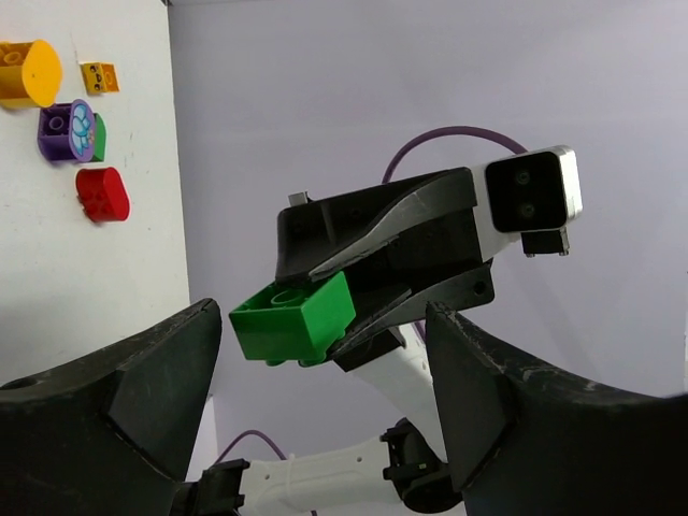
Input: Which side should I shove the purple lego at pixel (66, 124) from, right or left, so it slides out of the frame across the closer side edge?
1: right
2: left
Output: 1
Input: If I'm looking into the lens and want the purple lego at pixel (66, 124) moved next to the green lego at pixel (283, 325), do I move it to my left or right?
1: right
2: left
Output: 2
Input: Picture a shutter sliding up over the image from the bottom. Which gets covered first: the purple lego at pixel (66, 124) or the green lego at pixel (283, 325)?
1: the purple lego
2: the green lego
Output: 2
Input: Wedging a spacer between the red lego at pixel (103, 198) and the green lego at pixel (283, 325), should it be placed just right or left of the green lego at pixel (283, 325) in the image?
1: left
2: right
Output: 1
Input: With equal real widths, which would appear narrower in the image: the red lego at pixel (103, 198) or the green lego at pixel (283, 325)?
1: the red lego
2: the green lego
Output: 1
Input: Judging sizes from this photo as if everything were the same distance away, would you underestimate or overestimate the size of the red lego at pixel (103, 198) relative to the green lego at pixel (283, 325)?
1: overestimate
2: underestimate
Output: 2
